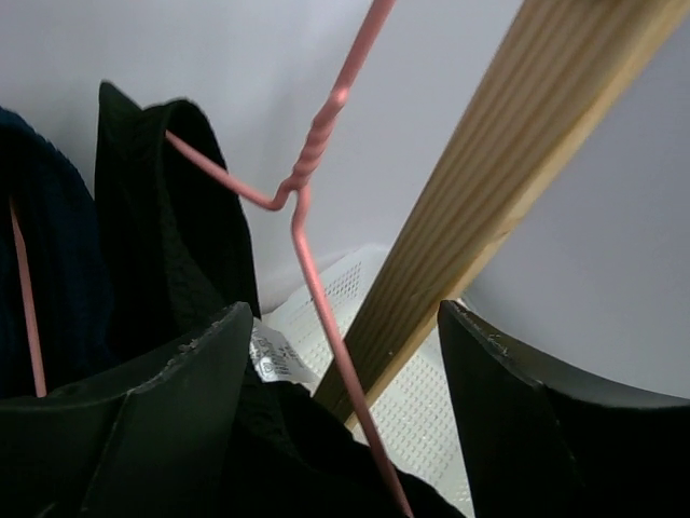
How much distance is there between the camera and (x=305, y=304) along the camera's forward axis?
1.967ft

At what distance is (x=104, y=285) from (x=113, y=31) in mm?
185

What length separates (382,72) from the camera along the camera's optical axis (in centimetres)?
41.7

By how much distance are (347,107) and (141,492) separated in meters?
0.408

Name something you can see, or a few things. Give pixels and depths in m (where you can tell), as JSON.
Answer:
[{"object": "pink hanger wire", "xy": [307, 254]}, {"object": "black shorts", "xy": [162, 237], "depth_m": 0.178}]

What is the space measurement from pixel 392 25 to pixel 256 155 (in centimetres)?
17.6

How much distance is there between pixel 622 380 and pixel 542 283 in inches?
7.54

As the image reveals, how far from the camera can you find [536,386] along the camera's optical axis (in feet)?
0.247

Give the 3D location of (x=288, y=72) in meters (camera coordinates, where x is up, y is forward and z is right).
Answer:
(0.162, 0.368, -0.051)

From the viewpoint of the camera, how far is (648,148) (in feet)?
1.836

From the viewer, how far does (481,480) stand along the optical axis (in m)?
0.105

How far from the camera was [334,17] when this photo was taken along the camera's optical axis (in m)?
0.349

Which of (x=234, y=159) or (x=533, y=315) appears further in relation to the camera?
(x=533, y=315)

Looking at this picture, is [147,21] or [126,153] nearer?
[126,153]

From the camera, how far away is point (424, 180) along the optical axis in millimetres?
606

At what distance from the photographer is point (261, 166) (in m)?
0.434

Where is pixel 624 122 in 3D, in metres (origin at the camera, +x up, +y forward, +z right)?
(0.188, 0.576, 0.385)

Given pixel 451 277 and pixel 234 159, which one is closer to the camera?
pixel 451 277
